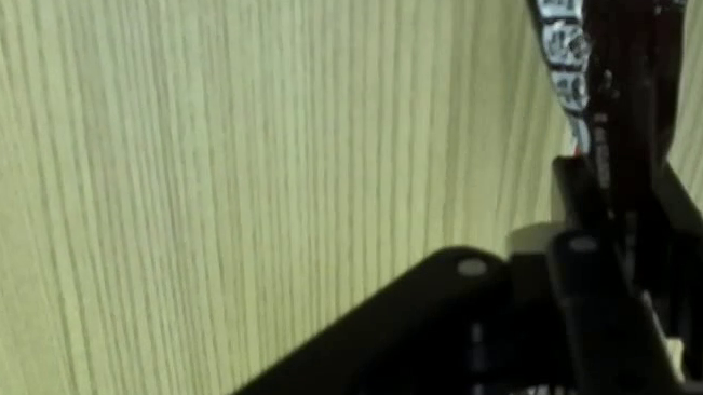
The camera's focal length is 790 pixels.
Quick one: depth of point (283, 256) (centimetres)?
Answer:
Looks like 29.6 centimetres.
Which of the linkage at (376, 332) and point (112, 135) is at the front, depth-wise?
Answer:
The nearer one is the linkage at (376, 332).
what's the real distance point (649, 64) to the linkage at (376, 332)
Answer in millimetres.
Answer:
Around 65 millimetres, point to point.
